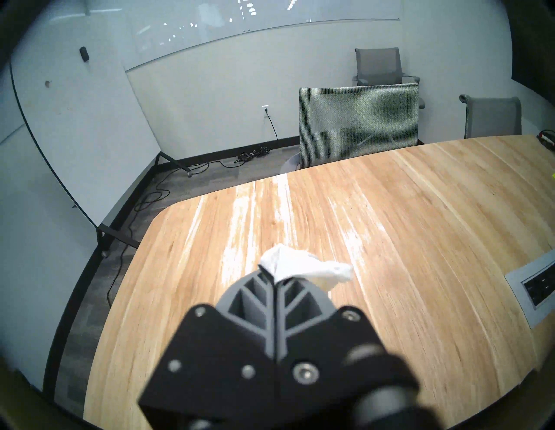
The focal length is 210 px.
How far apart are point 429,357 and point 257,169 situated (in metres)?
2.15

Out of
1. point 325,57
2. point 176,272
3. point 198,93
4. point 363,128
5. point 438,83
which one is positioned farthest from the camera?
point 198,93

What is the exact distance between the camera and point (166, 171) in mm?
2608

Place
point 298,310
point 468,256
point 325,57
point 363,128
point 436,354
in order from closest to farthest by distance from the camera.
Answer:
point 298,310 → point 436,354 → point 468,256 → point 363,128 → point 325,57

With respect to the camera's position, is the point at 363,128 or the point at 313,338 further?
the point at 363,128

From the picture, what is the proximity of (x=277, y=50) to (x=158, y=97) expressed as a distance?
129.6cm

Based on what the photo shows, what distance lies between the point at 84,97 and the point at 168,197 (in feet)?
3.88

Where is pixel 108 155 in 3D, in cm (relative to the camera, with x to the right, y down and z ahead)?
(-134.1, -46.2, 150.8)

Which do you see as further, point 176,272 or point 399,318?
point 176,272

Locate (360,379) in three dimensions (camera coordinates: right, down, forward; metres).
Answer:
(0.023, 0.044, 0.049)

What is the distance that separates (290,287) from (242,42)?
2.34m

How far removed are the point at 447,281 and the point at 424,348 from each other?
12.8 centimetres

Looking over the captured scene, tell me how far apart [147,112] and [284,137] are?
154.8cm

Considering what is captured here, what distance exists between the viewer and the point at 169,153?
8.002 feet

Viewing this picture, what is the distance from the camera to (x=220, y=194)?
2.084 ft

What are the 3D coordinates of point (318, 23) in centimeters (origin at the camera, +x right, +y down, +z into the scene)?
(39.0, -172.8, 166.2)

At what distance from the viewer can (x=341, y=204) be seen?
1.663ft

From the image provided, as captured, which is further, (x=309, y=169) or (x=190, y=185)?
(x=190, y=185)

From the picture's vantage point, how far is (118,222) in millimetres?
1909

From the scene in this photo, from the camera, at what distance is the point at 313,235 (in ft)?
1.48

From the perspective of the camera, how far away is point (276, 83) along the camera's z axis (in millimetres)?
2006

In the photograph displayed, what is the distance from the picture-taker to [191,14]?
155.3cm

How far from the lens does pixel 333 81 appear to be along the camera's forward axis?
78.95 inches
